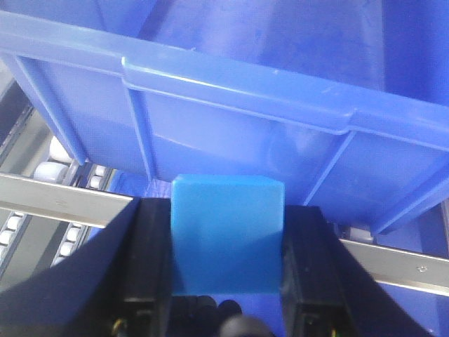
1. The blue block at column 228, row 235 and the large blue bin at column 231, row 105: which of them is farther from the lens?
The large blue bin
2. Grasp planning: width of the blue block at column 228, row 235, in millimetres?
32 mm
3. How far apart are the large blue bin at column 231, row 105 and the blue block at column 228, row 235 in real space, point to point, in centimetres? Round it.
9 cm
